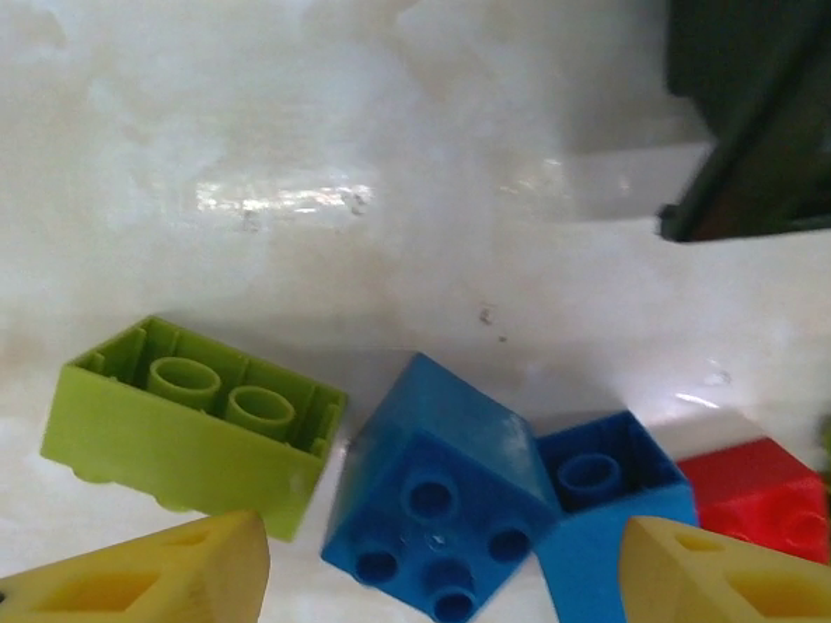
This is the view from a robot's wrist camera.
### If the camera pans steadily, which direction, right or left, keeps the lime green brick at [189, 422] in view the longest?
Left

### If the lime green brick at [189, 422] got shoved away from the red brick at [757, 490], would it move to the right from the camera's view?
No

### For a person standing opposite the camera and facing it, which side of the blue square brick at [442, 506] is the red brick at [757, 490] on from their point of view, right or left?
Left

